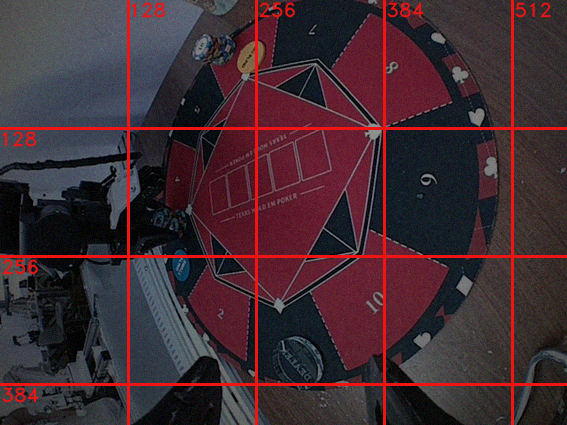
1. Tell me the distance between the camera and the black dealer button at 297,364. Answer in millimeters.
~288mm
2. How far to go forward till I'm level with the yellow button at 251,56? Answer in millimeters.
~348mm
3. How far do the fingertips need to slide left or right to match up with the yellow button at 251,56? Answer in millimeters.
50mm to the left
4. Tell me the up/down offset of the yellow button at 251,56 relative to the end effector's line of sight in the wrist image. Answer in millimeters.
131mm up
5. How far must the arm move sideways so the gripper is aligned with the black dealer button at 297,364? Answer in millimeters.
8mm to the right
